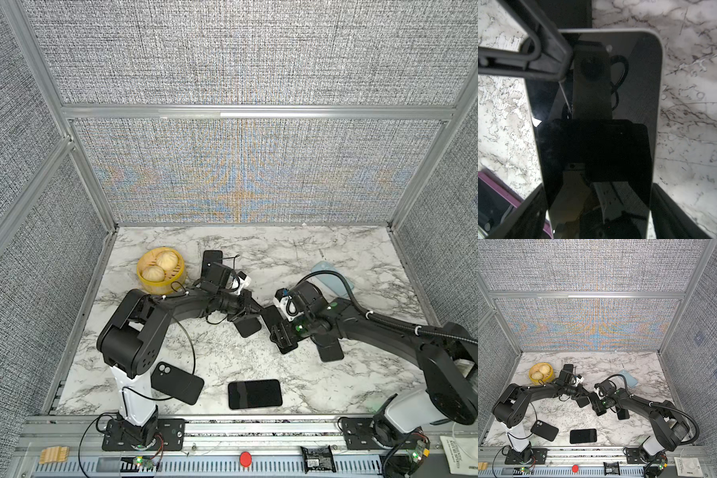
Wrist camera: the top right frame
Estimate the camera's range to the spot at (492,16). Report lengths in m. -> Its depth is about 0.170 m.
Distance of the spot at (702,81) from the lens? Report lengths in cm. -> Roughly 11.0 cm.
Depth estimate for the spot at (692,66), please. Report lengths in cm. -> The camera is 11.1 cm from the spot at (692,66).
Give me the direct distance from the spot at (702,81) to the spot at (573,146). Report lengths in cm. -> About 11.6 cm, straight-line.
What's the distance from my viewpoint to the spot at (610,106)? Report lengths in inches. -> 3.0 in or so.
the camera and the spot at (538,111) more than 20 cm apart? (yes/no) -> no
